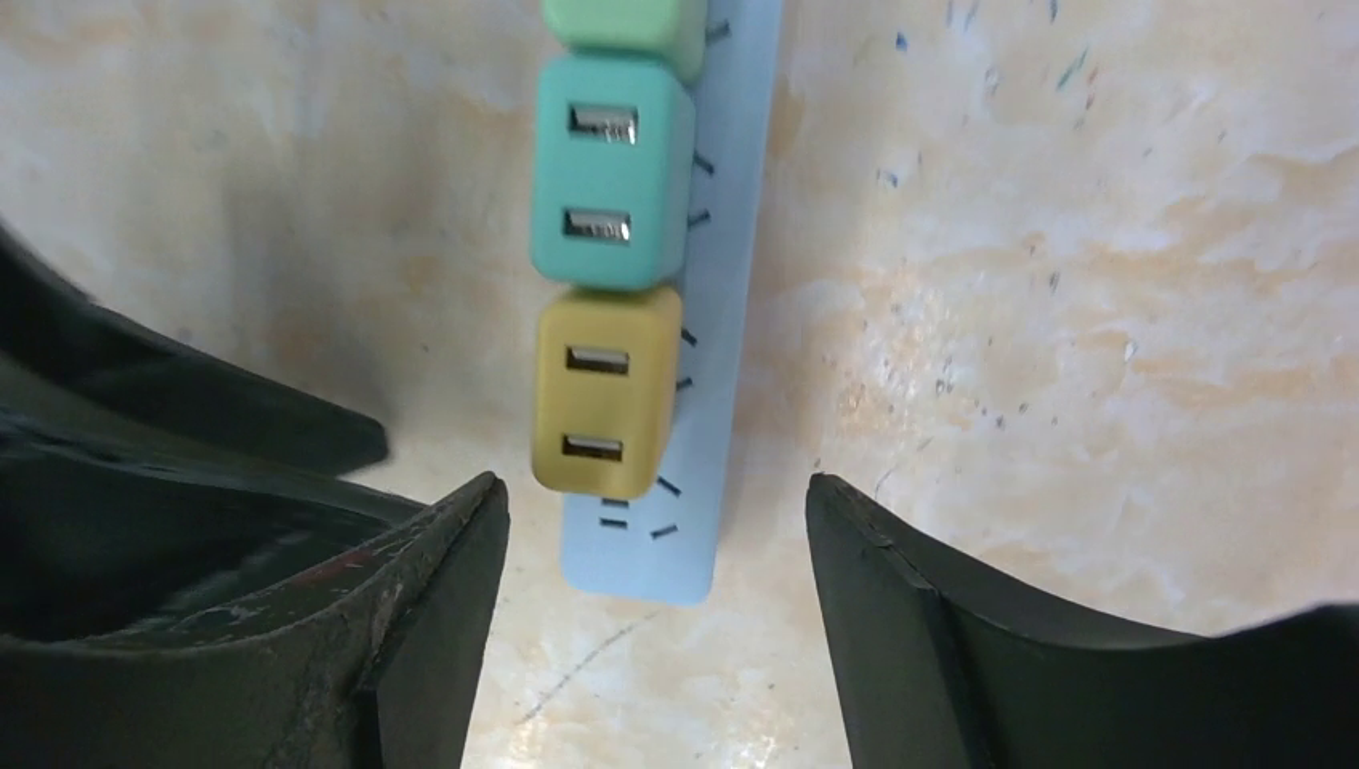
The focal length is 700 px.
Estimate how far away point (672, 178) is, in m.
0.129
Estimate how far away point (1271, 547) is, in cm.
20.5
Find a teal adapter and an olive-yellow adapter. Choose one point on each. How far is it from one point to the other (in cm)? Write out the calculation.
Teal adapter: pixel (612, 169), depth ≈ 12.3 cm
Olive-yellow adapter: pixel (606, 393), depth ≈ 13.6 cm
Offset in the image plane ≈ 4.0 cm
Depth offset = 13.6 − 12.3 = 1.3 cm
Total distance = √(offset in the image plane² + depth offset²) = √(4.0² + 1.3²) = 4.2 cm
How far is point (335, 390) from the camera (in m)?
0.221
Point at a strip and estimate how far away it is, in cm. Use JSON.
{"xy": [729, 319], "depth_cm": 17.6}
